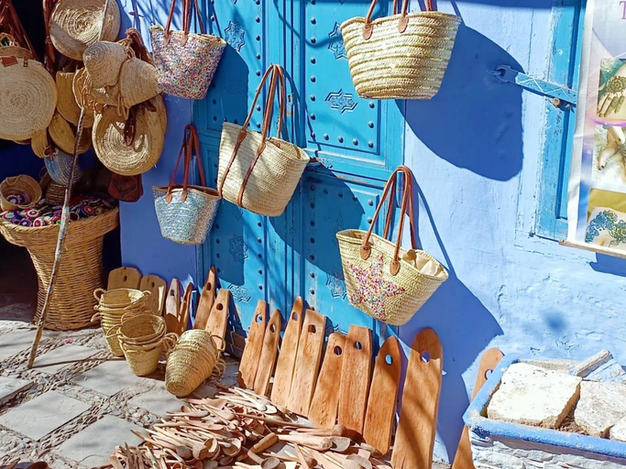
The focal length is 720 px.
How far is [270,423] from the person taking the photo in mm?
4010

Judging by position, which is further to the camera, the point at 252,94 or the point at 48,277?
the point at 48,277

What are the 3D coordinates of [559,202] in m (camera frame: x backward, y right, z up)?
(-3.00, 1.03, 0.13)

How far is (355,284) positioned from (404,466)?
3.17 ft

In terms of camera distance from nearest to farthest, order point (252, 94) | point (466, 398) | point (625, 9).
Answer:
point (625, 9), point (466, 398), point (252, 94)

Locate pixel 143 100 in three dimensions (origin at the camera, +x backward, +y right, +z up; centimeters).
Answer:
(-454, -107, 84)

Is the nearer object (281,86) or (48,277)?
(281,86)

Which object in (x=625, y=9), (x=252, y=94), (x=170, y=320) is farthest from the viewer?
(x=170, y=320)

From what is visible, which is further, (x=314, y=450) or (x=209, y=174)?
(x=209, y=174)

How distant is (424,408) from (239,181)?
60.0 inches

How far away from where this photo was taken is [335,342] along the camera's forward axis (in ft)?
13.2

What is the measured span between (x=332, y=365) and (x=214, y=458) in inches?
32.0

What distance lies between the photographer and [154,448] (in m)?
3.78

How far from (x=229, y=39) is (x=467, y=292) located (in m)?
2.07

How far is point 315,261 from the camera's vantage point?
412 cm

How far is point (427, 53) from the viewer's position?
9.90 feet

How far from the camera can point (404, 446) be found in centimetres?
364

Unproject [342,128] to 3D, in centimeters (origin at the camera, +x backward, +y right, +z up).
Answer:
(-378, 15, 56)

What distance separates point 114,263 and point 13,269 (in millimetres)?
1215

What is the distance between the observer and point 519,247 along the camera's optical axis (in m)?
3.20

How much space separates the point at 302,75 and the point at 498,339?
5.65 ft

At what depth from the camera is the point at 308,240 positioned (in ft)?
13.6

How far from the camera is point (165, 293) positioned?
16.7ft
